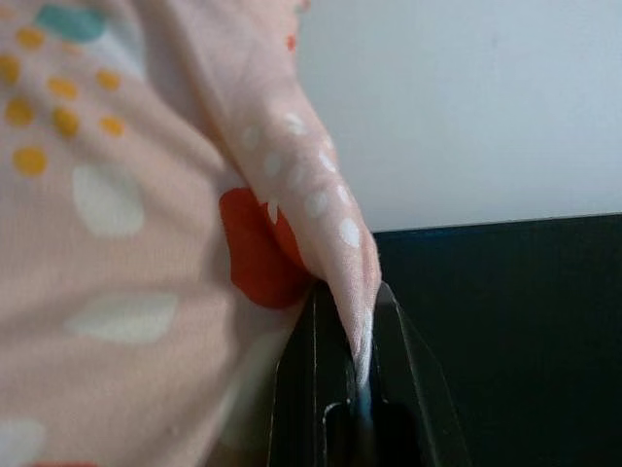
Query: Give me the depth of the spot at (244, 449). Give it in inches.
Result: around 2.9 inches
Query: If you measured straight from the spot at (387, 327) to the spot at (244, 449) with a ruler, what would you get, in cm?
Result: around 3.6 centimeters
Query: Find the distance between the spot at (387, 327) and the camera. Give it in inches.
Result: around 3.0 inches
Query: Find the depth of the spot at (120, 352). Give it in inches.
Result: around 3.1 inches
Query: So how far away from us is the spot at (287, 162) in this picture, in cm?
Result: around 10.2 centimeters
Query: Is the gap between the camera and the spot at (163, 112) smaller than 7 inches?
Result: yes
